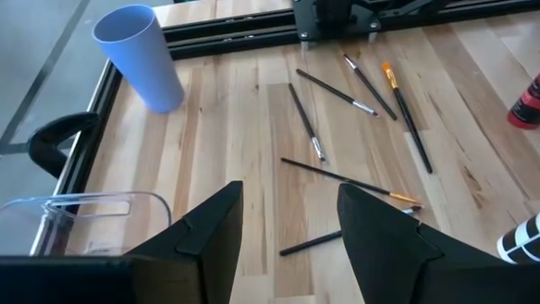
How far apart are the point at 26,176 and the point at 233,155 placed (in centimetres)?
167.6

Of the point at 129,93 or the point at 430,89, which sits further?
the point at 129,93

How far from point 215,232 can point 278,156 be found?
1.001ft

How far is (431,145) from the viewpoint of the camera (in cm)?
35.5

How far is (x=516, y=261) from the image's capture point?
265mm

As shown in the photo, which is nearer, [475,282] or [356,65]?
[475,282]

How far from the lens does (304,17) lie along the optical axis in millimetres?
485

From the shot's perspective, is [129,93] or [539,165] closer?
[539,165]

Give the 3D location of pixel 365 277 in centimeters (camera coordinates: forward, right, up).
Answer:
(8.4, 2.7, -3.5)

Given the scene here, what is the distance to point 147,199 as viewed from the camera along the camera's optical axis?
14.17 inches

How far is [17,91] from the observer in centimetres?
196.4

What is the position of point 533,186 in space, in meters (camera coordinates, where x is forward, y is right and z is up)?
(0.314, 0.276, -0.036)

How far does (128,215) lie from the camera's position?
35.0 centimetres

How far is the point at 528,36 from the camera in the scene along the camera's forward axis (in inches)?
17.23

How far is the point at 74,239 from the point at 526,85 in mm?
592

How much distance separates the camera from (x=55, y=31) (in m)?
2.348

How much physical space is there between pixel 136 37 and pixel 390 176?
0.328 metres

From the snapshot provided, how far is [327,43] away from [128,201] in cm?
37.4

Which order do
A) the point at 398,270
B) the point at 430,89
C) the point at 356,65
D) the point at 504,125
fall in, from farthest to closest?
1. the point at 356,65
2. the point at 430,89
3. the point at 504,125
4. the point at 398,270

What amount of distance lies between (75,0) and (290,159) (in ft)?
10.434

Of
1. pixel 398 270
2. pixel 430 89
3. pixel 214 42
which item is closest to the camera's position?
pixel 398 270

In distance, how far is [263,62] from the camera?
0.476 m

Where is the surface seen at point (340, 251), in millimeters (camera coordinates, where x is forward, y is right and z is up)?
(300, 70, -99)
